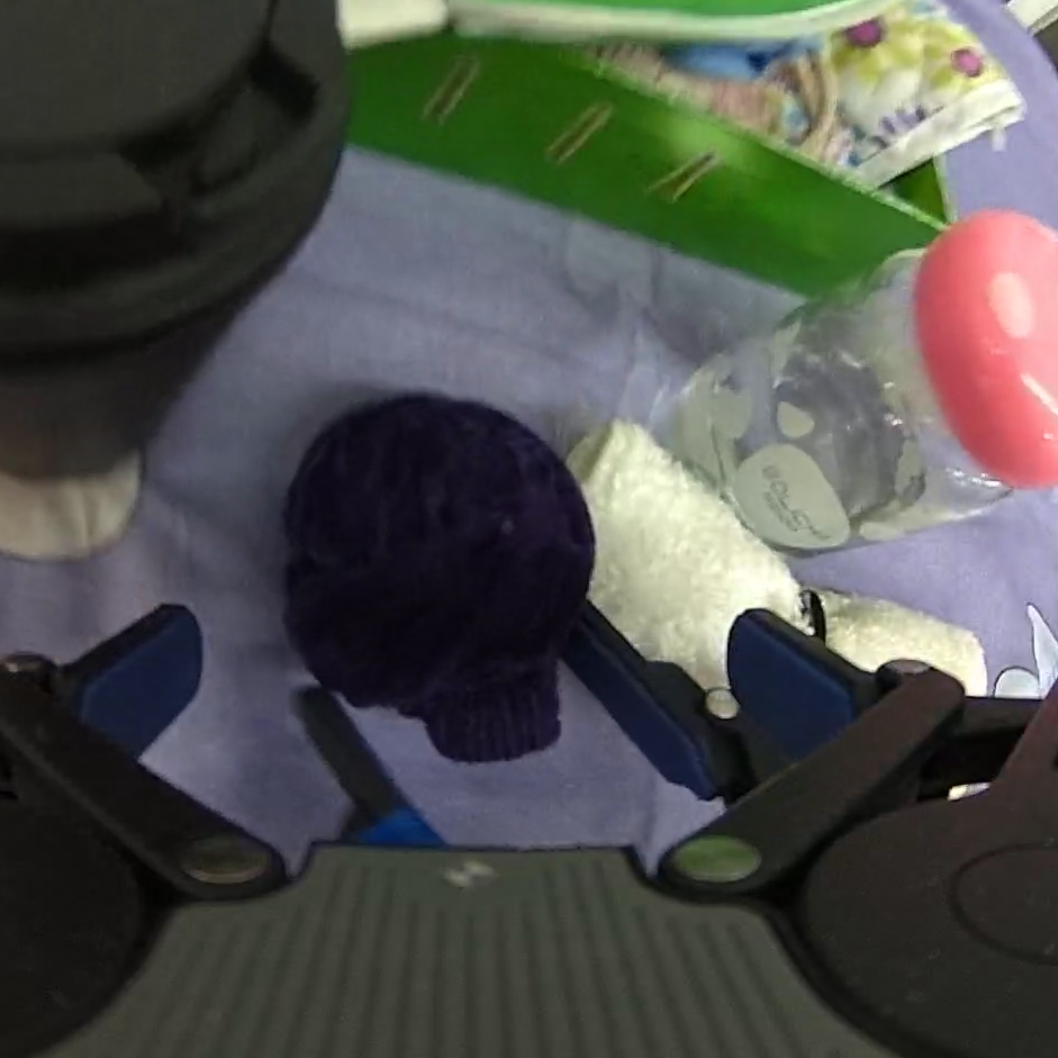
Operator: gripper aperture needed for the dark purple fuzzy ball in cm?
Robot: 6.2 cm
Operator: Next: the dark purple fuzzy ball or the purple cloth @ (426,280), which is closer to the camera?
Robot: The dark purple fuzzy ball
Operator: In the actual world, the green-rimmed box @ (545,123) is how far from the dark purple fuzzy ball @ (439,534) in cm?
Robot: 11.7 cm
